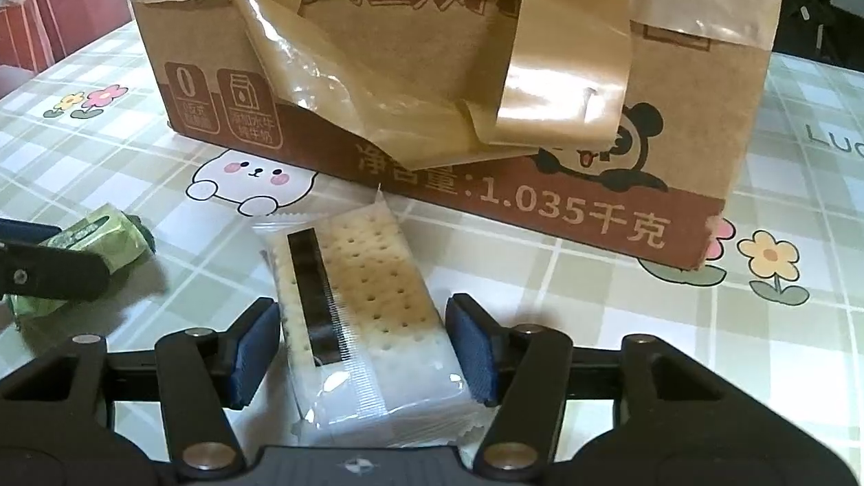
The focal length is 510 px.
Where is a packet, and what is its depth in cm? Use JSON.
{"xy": [376, 374], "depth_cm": 11.6}
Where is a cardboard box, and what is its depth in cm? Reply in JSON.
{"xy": [647, 197], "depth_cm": 15.3}
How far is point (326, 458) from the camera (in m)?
0.056
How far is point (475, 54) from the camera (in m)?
0.159
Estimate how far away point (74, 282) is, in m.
0.152
